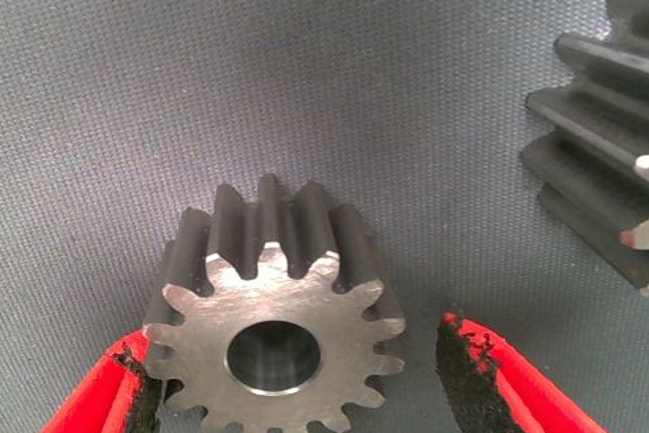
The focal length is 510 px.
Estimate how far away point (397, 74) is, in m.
0.084
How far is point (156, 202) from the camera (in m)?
0.096
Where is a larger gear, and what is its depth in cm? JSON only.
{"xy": [273, 313], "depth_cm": 7.3}
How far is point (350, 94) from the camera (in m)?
0.086
